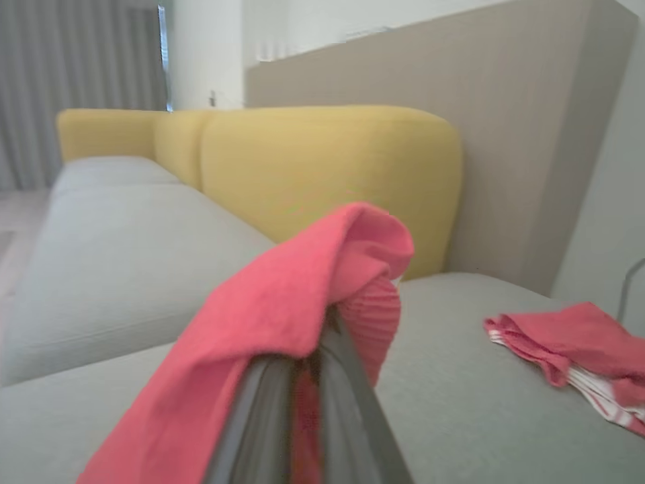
The spot at pixel (252, 90) and the yellow backrest at pixel (330, 168): which is further from the camera?

Depth comparison of the spot at pixel (252, 90) and the yellow backrest at pixel (330, 168): the farther is the spot at pixel (252, 90).

I'd like to know the distance between the spot at pixel (65, 137) and the spot at pixel (170, 89). Round it.

Measured in 3D, the distance from the spot at pixel (65, 137) to the spot at pixel (170, 89) is 1.2 m.

